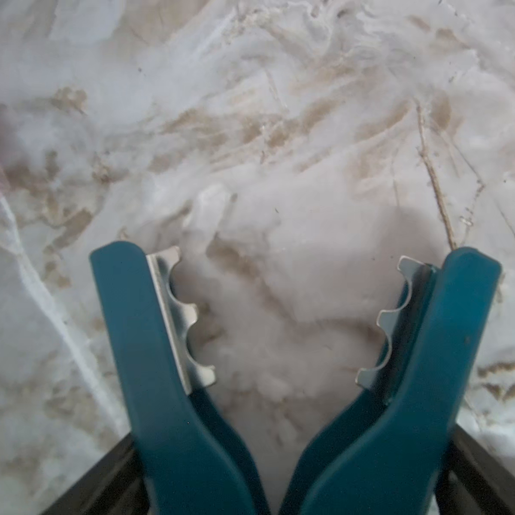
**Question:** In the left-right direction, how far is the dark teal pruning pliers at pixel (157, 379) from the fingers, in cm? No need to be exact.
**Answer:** From here, 3 centimetres to the left.

